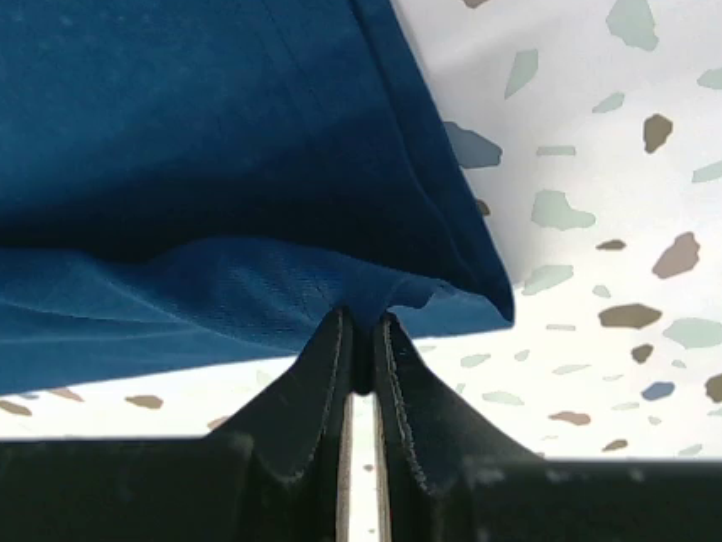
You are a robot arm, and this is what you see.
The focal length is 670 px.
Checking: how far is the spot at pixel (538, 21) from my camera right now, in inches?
6.0
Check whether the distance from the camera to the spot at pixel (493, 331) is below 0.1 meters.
No
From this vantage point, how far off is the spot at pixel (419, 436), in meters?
0.079
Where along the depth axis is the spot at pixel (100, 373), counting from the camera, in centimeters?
29.2
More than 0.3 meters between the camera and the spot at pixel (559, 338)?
No
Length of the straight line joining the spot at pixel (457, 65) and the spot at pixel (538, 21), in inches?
0.9
